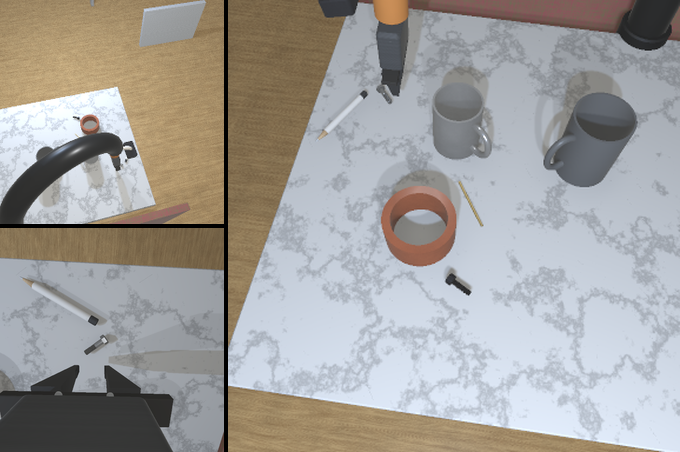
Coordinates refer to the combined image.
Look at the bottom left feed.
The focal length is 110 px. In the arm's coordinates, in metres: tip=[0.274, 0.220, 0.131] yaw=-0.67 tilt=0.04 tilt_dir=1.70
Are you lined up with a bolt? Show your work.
Bolt: at (96, 345)
Spot straight below the gripper: (94, 359)
Offset right in the picture ≈ 0.004 m
Offset up in the picture ≈ 0.025 m
Picture right, in the arm's axes = (cos(yaw), sin(yaw)) = (cos(-0.67), sin(-0.67)) = (0.784, -0.621)
Picture up, in the arm's axes = (-sin(yaw), cos(yaw)) = (0.621, 0.784)
Move = offset right × picture right + offset up × picture up = 0.004 × (0.784, -0.621) + 0.025 × (0.621, 0.784) = (0.019, 0.017) m
Target = tip + move = (0.274, 0.220) + (0.019, 0.017) = (0.293, 0.237) m
Length of the move = √(0.019² + 0.017²) = 0.025 m
Lined up (within 0.02 m)? 0.025 ≥ 0.02, so no
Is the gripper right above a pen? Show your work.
Pen: at (61, 302)
Spot straight below the gripper: (94, 359)
Offset right in the picture ≈ -0.042 m
Offset up in the picture ≈ 0.083 m
Picture right, in the arm's axes = (cos(yaw), sin(yaw)) = (cos(-0.67), sin(-0.67)) = (0.784, -0.621)
Picture up, in the arm's axes = (-sin(yaw), cos(yaw)) = (0.621, 0.784)
Move = offset right × picture right + offset up × picture up = -0.042 × (0.784, -0.621) + 0.083 × (0.621, 0.784) = (0.019, 0.091) m
Target = tip + move = (0.274, 0.220) + (0.019, 0.091) = (0.293, 0.311) m
Length of the move = √(0.019² + 0.091²) = 0.093 m
Lined up (within 0.02 m)? 0.093 ≥ 0.02, so no
